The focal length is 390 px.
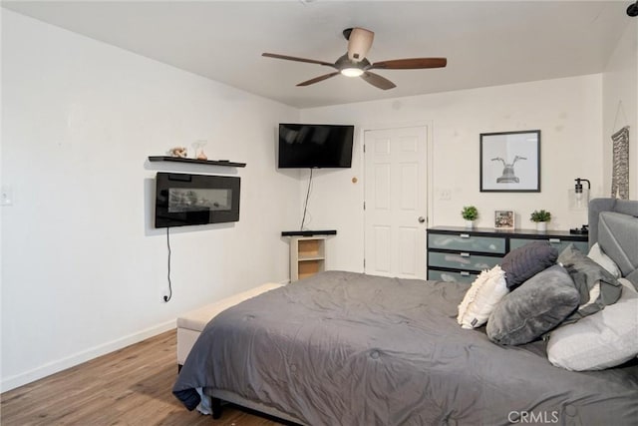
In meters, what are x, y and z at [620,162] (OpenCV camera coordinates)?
(2.30, -0.39, 2.97)

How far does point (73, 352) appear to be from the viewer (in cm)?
297

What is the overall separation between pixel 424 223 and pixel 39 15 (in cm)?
415

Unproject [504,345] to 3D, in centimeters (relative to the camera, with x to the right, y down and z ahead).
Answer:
(82, 58, 172)

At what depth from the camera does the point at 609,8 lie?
2529 millimetres

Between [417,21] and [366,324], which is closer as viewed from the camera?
[366,324]

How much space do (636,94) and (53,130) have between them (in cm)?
403

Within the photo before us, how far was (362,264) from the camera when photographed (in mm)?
5250

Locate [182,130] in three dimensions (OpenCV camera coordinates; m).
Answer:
(-1.33, -0.81, 3.82)

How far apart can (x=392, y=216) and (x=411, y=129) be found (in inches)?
44.6

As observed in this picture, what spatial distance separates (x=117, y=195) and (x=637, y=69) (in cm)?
391

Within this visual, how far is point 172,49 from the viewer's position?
326 cm

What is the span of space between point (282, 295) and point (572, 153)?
3.45 m

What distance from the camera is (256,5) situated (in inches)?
98.0

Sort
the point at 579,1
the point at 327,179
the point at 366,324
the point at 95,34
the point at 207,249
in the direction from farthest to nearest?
1. the point at 327,179
2. the point at 207,249
3. the point at 95,34
4. the point at 579,1
5. the point at 366,324

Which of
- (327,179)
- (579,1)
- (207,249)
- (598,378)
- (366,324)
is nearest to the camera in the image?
(598,378)

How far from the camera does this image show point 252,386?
2.00 m

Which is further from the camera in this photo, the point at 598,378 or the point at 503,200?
the point at 503,200

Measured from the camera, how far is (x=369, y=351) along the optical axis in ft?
5.81

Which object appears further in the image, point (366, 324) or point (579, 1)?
point (579, 1)

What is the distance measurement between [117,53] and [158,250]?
67.8 inches

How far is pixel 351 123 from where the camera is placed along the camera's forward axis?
5.27 metres

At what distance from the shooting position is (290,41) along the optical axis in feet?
10.0
